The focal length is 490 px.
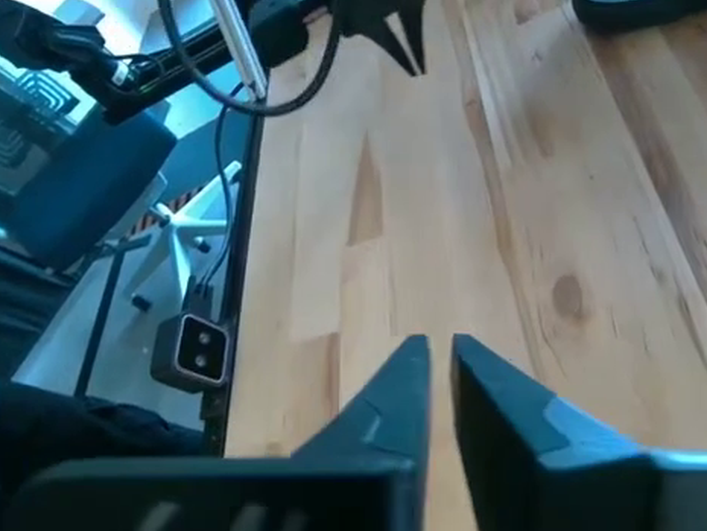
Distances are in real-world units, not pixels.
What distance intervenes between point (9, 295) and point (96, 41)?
1.743 m

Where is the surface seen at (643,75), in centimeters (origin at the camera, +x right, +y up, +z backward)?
(20.0, 13.1, -32.2)

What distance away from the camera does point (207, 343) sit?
1.208ft

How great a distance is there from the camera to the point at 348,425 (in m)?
0.066

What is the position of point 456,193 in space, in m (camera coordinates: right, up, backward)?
(0.076, 0.052, -0.357)

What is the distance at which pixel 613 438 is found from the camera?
0.060 m

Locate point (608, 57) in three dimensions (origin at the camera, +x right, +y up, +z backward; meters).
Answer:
(0.187, 0.153, -0.345)

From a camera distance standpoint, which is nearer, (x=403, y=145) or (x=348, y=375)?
(x=348, y=375)

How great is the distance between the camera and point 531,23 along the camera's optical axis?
40.3 centimetres

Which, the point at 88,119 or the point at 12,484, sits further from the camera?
the point at 88,119

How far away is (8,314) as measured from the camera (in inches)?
79.72

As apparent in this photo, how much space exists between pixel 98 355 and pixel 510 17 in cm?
190.2

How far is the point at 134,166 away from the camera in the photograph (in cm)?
139.0

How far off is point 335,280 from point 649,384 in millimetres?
220

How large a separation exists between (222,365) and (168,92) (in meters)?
0.473

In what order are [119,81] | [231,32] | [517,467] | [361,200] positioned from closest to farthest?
1. [517,467]
2. [361,200]
3. [231,32]
4. [119,81]

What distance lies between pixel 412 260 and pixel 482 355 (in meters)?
0.259

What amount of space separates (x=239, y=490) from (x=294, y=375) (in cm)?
32.3

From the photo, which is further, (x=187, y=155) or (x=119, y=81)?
(x=187, y=155)

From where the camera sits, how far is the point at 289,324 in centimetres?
37.6

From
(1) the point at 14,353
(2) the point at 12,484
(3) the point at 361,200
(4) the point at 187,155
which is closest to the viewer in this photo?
(3) the point at 361,200

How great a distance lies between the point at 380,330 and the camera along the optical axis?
1.093ft

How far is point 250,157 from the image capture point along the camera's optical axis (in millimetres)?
515
